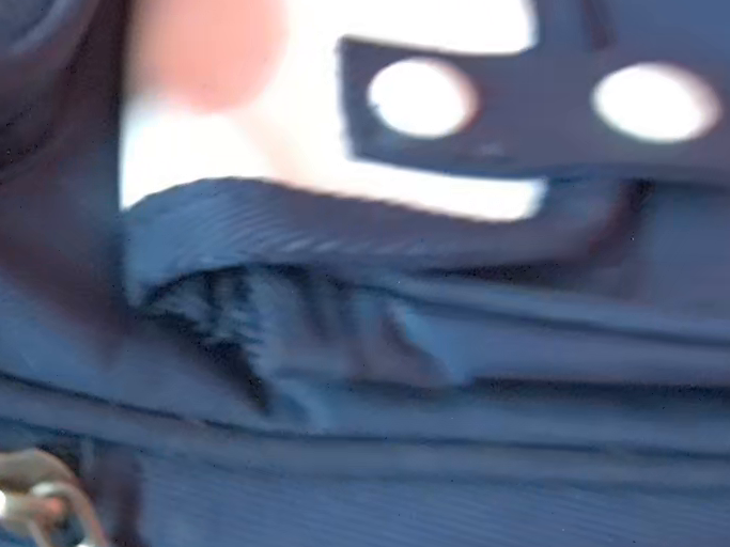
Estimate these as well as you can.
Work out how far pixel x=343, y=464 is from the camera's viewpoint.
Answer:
3.9 inches
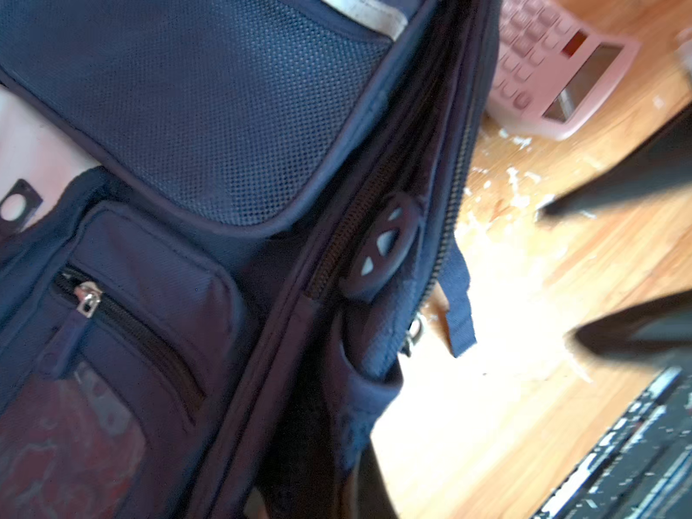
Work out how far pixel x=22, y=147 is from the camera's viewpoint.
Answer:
5.4 inches
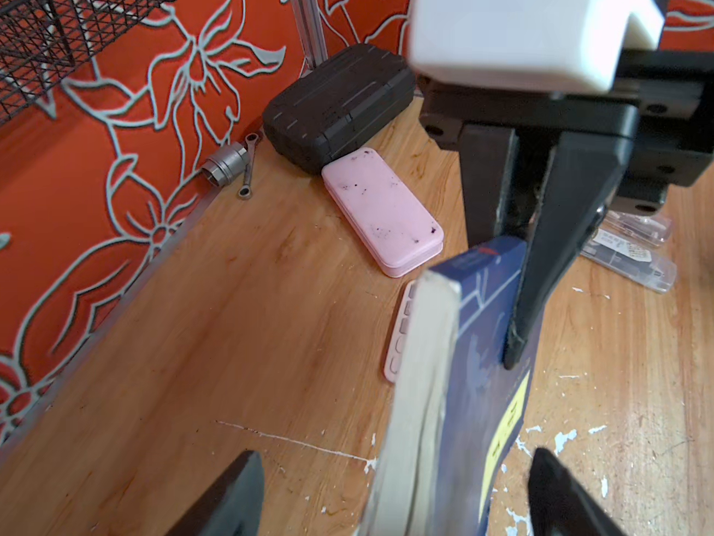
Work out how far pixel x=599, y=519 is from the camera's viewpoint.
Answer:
2.7 inches
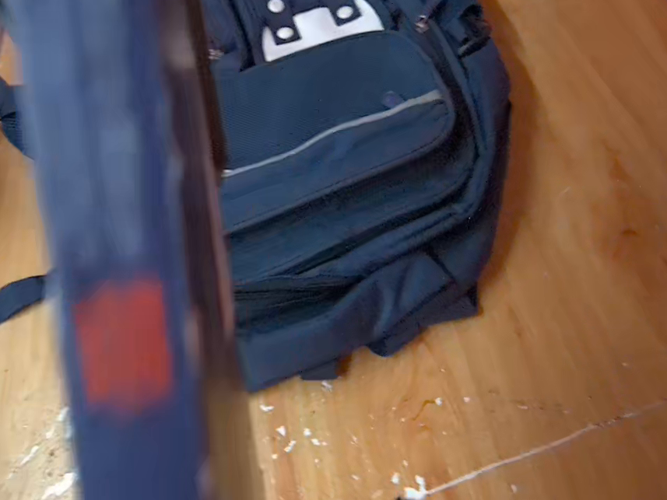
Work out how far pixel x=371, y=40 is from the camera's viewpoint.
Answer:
17.7 inches
